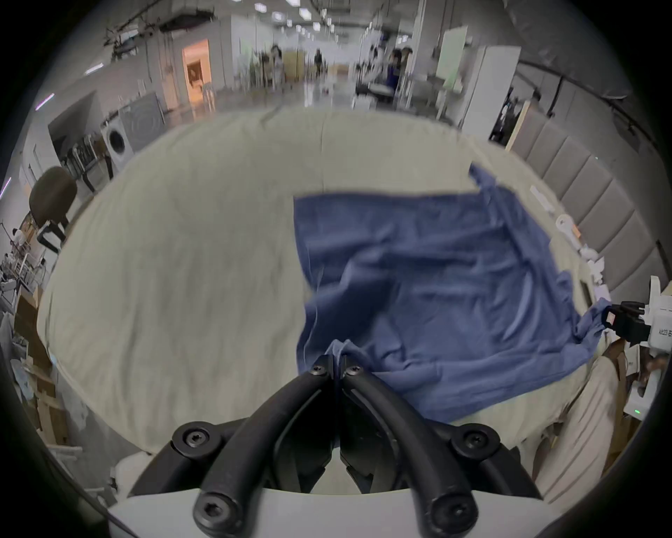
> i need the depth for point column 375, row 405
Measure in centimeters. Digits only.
6.4
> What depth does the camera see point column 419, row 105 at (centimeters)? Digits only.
322.4
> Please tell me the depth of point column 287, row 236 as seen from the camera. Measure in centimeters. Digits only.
24.6
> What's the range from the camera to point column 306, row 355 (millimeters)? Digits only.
166
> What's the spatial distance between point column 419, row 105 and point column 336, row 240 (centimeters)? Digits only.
508.8
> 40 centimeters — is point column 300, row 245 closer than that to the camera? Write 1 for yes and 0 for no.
1
